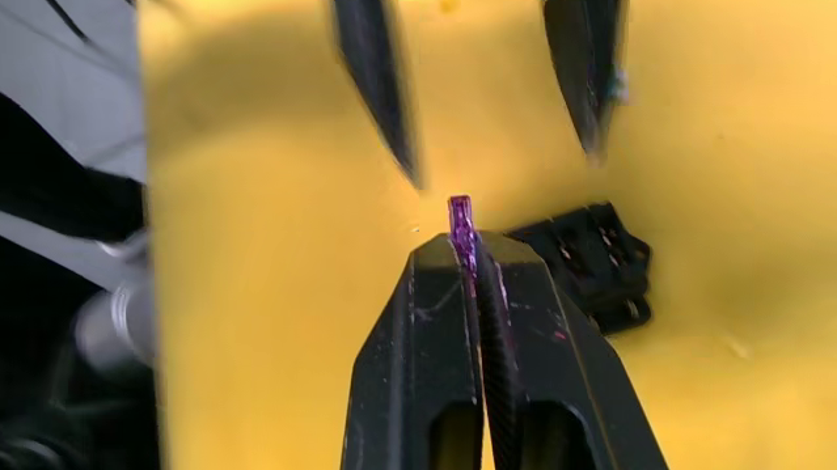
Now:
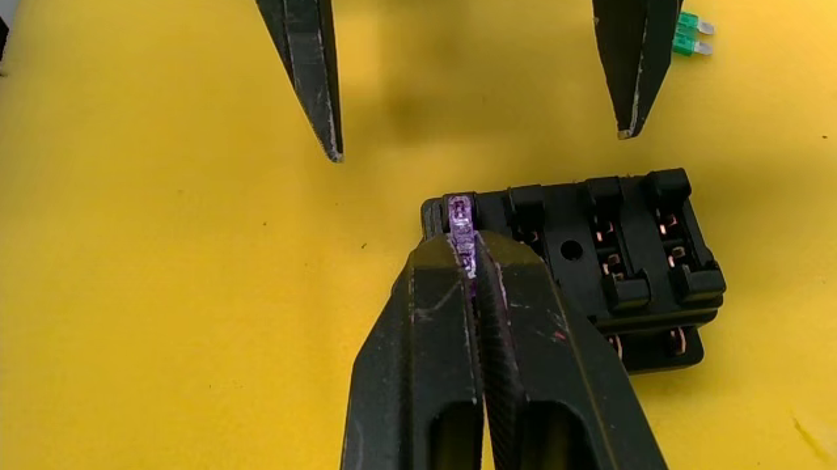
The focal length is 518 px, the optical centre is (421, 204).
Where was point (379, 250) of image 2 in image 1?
hidden
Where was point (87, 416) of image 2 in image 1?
[290, 433]
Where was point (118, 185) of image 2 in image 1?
[264, 285]
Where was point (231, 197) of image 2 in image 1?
[339, 276]
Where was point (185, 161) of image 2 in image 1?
[302, 259]
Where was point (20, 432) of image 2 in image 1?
[254, 450]
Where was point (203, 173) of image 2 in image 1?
[316, 264]
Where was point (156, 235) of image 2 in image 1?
[298, 312]
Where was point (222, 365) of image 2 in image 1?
hidden
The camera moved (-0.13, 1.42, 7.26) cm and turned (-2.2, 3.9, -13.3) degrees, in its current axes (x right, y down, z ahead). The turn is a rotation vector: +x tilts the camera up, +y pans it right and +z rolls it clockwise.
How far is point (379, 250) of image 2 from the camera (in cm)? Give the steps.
In image 1: hidden, so can't triangulate
Depth by eye ≈ 14.0 cm
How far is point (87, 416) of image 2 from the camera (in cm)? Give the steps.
In image 1: (290, 433)
Lens distortion: small
With the camera's turn undone = (290, 433) rotated by (2.2, -3.9, 13.3) degrees = (207, 374)
Parallax in x = 207 − 87 = 120 px
Pixels from centre = 207 − 421 = -214 px
Depth = (focal length × move right − pixels from centre × move ahead) ÷ parallax = (518 × (-0.13) − (-214) × 7.26) ÷ 120 = (-67.34 − (-1553.64)) ÷ 120 = 1486.3 ÷ 120 = 12.4 cm
